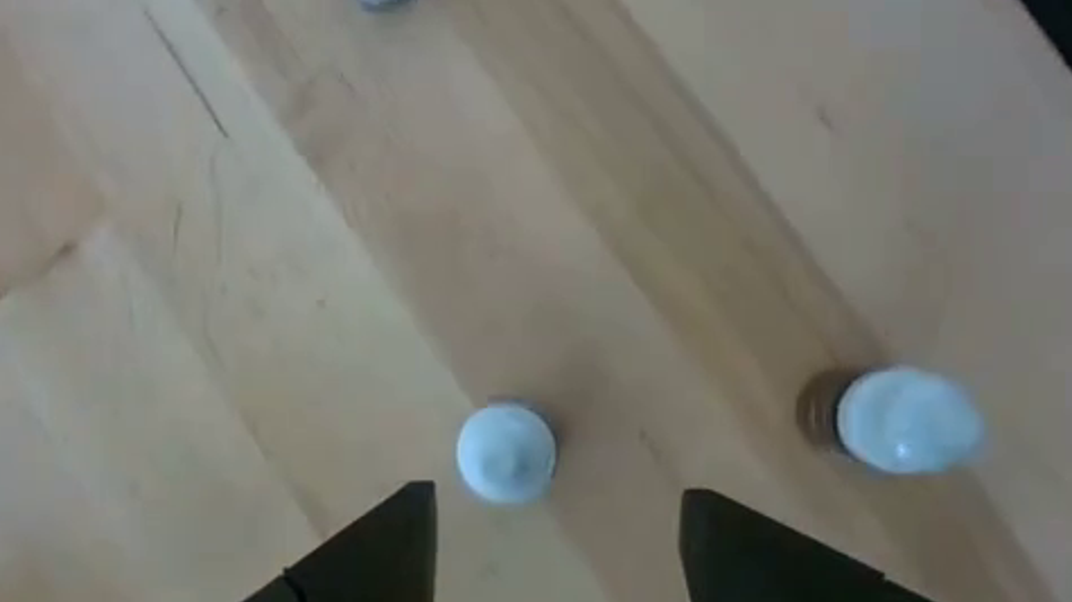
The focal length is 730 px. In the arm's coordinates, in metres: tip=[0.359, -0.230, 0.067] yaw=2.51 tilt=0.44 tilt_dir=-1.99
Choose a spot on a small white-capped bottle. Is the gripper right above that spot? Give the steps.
Small white-capped bottle: at (506, 452)
Going straight down, the gripper lands at: (564, 493)
Error right in the image: about -0.008 m
Error up in the image: about 0.010 m
Image right, in the arm's axes = (cos(yaw), sin(yaw)) = (cos(2.51), sin(2.51)) = (-0.807, 0.590)
Image up, in the arm's axes = (-sin(yaw), cos(yaw)) = (-0.590, -0.807)
Move = error right * image right + error up * image up = -0.008 * (-0.807, 0.590) + 0.010 * (-0.590, -0.807) = (0.001, -0.013) m
Goal = tip + move = (0.359, -0.230) + (0.001, -0.013) = (0.360, -0.243) m
Length of the move = sqrt(0.001^2 + (-0.013)^2) = 0.013 m
Lined up (within 0.02 m)? 0.013 < 0.02, so yes
